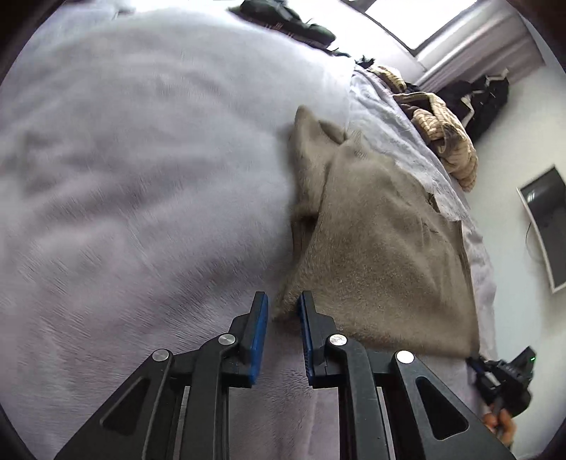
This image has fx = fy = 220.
Q1. What distance is the spot at (223, 344) from the camera at?
A1. 2.8 in, roughly.

Q2. Which of the spot at (374, 197) and the spot at (217, 312) is the camera farther from?
A2. Probably the spot at (374, 197).

Q3. Is the separation between the spot at (180, 117) and the camera under 3 in?
A3. no

Q4. Check if the spot at (400, 185) is closer to camera than the spot at (289, 349).
A4. no

Q5. What distance is the spot at (289, 353) from the camera at?
A5. About 4.8 in.

